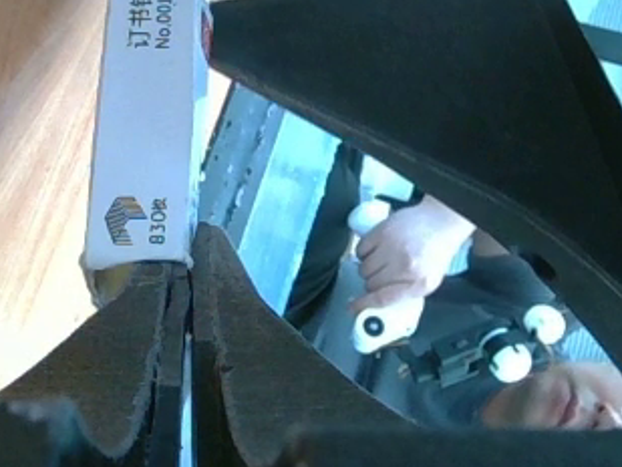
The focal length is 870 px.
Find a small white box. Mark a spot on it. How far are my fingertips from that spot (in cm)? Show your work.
Where the fingertips would meet: pixel (188, 243), depth ≈ 14.9 cm
Small white box: pixel (147, 141), depth ≈ 13.2 cm
Ahead = object depth - fingertip depth = 13.2 - 14.9 = -1.7 cm
Right of the fingertips ≈ -0.6 cm
Down from the fingertips ≈ -1.7 cm
Distance = sqrt(ahead^2 + right^2 + down^2) = sqrt((-1.7)^2 + (-0.6)^2 + (-1.7)^2) = 2.5 cm
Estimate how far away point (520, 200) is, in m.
0.16
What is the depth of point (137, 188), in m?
0.13
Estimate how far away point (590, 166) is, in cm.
16.2
